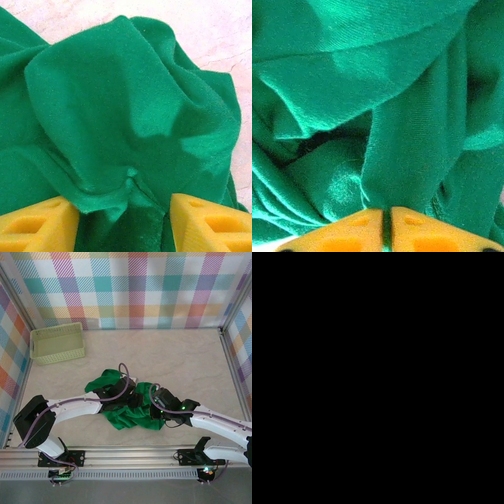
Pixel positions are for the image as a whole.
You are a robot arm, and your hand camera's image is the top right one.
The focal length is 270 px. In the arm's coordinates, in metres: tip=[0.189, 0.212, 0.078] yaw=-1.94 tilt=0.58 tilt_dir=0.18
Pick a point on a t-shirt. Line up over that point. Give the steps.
T-shirt: pixel (419, 125)
Going straight down, the gripper lands at: (424, 183)
Error right in the picture ~ 0.010 m
Error up in the picture ~ 0.033 m
Picture right, in the arm's axes = (cos(yaw), sin(yaw)) = (cos(-1.94), sin(-1.94)) = (-0.361, -0.933)
Picture up, in the arm's axes = (-sin(yaw), cos(yaw)) = (0.933, -0.361)
Move = error right * picture right + error up * picture up = 0.010 * (-0.361, -0.933) + 0.033 * (0.933, -0.361) = (0.027, -0.021) m
Goal = tip + move = (0.189, 0.212) + (0.027, -0.021) = (0.216, 0.191) m
Distance to move = sqrt(0.027**2 + (-0.021)**2) = 0.034 m
Already lined up (within 0.02 m)? 0.034 >= 0.02, so no
